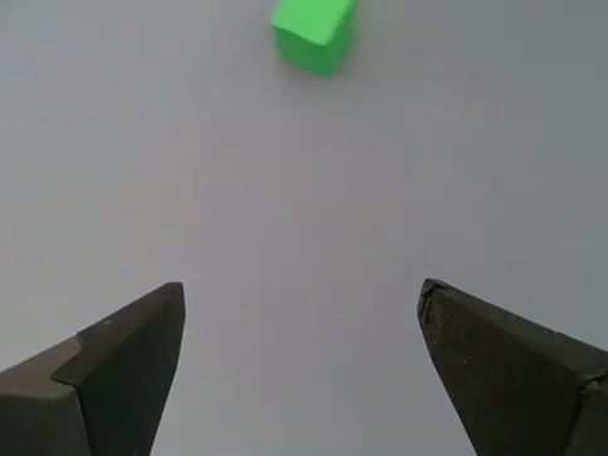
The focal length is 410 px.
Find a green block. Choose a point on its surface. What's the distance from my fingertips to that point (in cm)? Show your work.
Where the fingertips would meet: at (302, 304), depth ≈ 11.0 cm
Green block: at (313, 23), depth ≈ 18.2 cm
Forward = object depth - fingertip depth = 18.2 - 11.0 = 7.2 cm
Right of the fingertips ≈ 1.2 cm
Down from the fingertips ≈ -11.2 cm
Total distance = √(forward² + right² + down²) = √(7.2² + 1.2² + (-11.2)²) = 13.4 cm
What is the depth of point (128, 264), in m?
0.213
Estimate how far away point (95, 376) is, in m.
0.062
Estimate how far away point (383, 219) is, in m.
0.193
